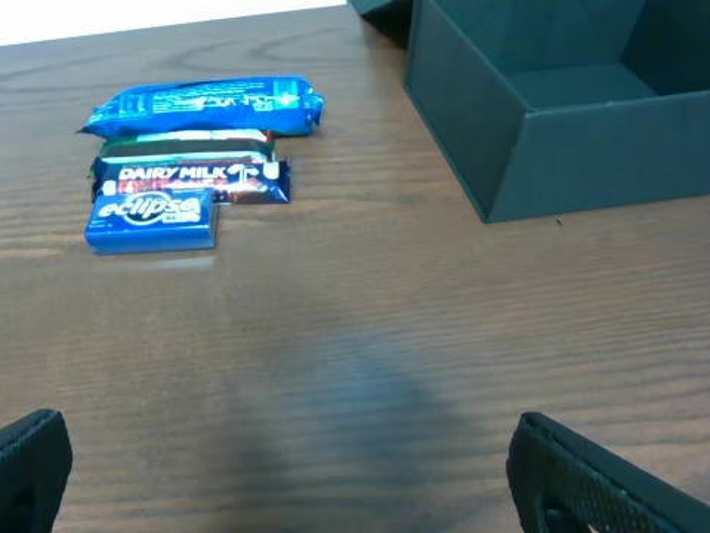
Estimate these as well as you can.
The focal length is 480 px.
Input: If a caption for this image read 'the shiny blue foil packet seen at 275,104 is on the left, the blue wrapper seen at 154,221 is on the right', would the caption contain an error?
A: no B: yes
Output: B
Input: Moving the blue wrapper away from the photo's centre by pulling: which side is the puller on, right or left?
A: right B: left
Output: B
